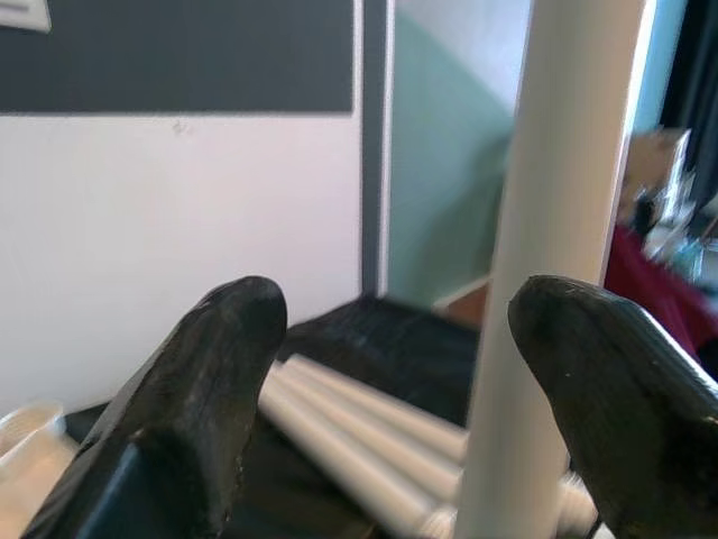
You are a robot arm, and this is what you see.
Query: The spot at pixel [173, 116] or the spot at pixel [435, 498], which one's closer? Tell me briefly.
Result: The spot at pixel [435, 498] is closer.
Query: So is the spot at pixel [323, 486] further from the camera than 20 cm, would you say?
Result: Yes
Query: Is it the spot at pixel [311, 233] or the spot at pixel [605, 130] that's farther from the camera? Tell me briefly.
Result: The spot at pixel [311, 233] sits farther back.
